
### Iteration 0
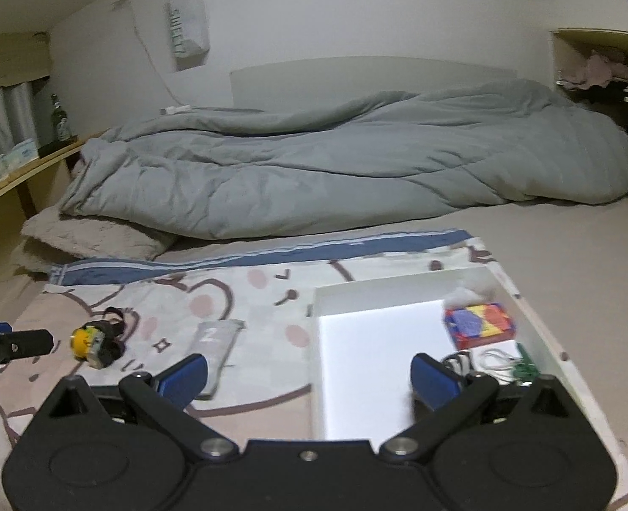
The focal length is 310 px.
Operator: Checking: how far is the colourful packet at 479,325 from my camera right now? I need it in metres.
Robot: Estimated at 0.367 meters.

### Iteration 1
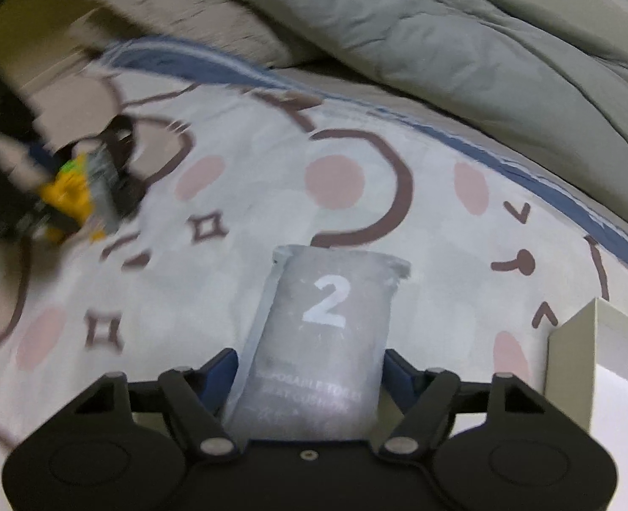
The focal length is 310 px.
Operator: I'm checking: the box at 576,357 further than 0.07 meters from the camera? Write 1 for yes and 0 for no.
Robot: 1
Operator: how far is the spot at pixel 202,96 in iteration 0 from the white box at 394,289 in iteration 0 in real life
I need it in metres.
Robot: My estimate is 1.064 meters.

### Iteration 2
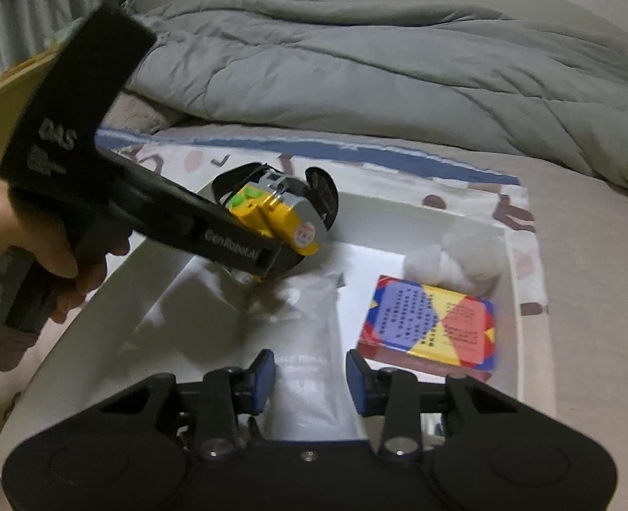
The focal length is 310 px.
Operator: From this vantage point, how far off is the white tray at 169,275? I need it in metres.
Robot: Somewhere near 0.256 meters.
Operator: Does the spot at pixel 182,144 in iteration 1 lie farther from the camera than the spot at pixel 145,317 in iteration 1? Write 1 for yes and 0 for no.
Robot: 1
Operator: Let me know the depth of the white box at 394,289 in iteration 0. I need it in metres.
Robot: I'd say 0.444 meters.
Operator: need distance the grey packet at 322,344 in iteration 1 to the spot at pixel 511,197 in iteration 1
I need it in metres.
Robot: Approximately 0.193 meters.
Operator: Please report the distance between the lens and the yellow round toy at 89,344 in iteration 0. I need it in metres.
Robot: It's roughly 0.395 meters from the lens.
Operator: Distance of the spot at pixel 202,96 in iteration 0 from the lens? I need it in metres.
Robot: The camera is 1.061 meters from the spot at pixel 202,96 in iteration 0.
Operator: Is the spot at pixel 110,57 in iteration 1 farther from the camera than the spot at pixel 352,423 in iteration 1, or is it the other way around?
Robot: The spot at pixel 110,57 in iteration 1 is deeper.
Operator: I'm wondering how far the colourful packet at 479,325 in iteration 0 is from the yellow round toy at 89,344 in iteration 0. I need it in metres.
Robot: My estimate is 0.583 meters.
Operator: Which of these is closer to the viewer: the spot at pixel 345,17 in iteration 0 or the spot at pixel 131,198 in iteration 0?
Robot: The spot at pixel 131,198 in iteration 0 is closer.
